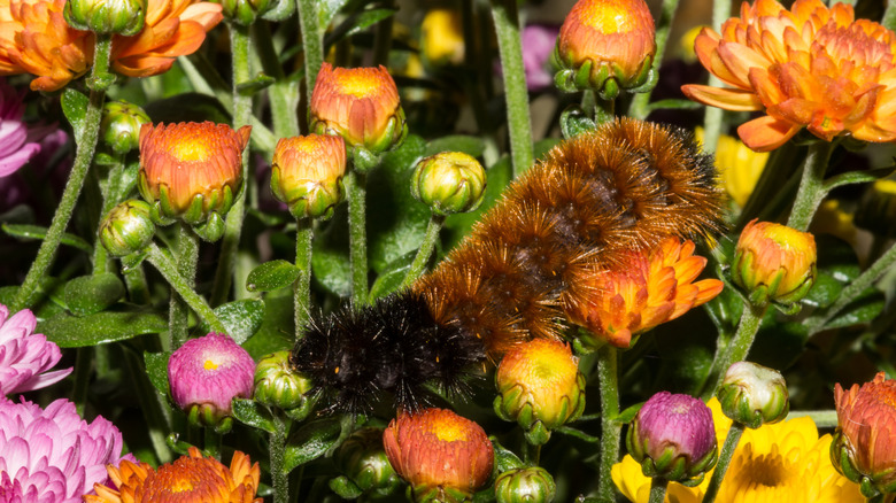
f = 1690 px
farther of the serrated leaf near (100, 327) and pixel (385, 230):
Pixel (385, 230).
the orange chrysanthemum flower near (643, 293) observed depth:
16 cm.
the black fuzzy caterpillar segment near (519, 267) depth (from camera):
17 cm.
